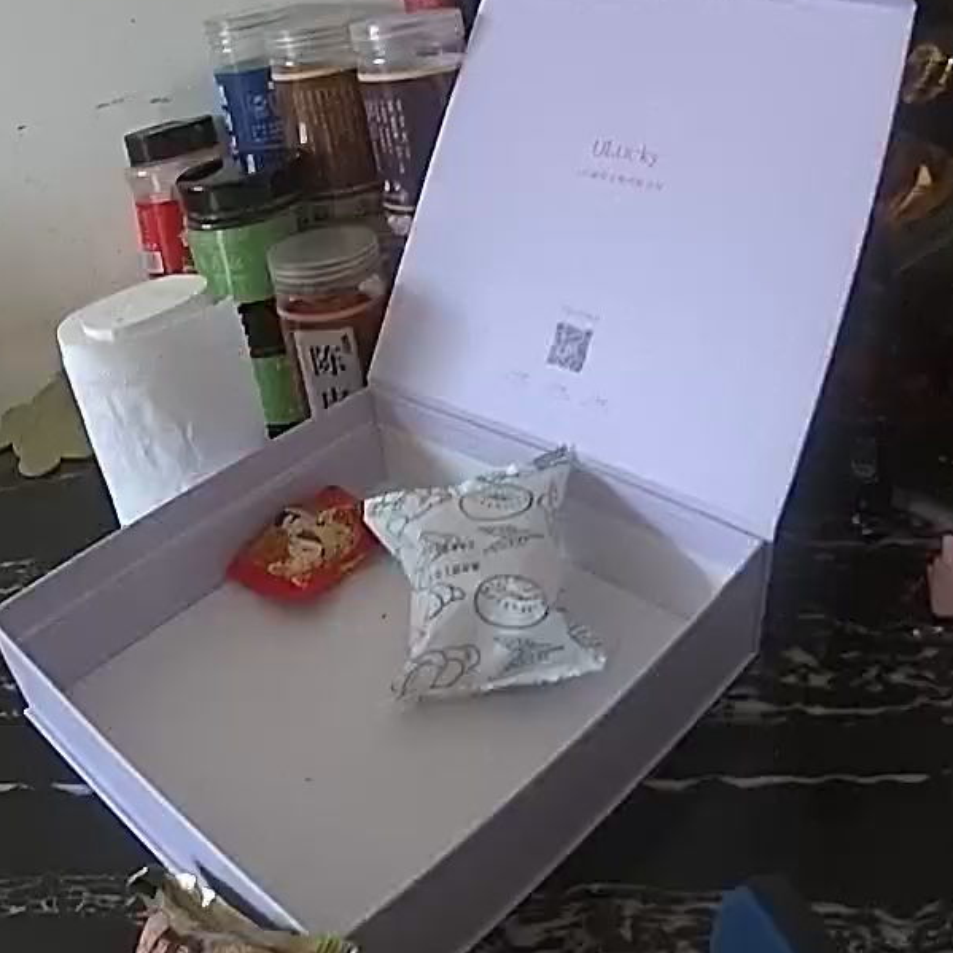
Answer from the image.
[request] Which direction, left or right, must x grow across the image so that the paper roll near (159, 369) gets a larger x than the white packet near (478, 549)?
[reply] Left
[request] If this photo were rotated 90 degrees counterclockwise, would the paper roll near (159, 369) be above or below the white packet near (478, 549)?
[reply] Below
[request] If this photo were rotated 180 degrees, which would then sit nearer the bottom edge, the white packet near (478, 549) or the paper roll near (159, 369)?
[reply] The paper roll
